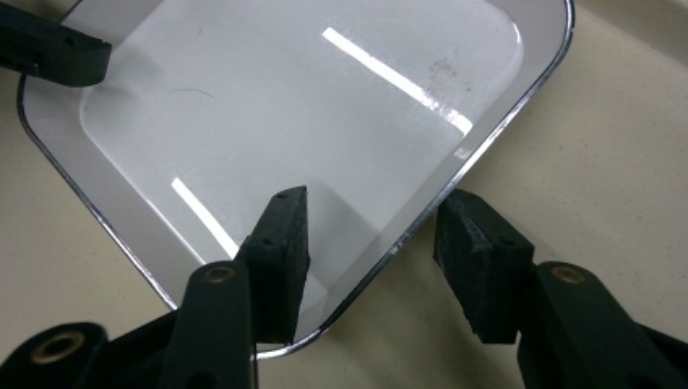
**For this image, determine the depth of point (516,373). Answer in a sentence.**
In camera coordinates, point (516,373) has a depth of 9.7 centimetres.

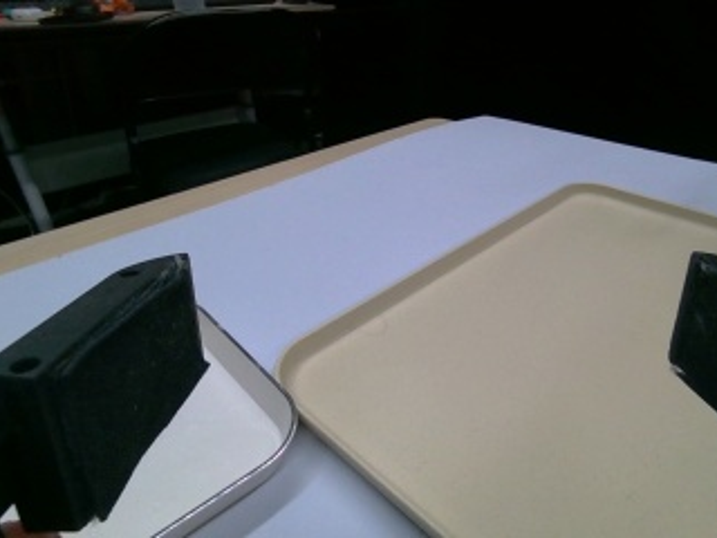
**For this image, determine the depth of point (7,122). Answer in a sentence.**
In camera coordinates, point (7,122) has a depth of 133.8 centimetres.

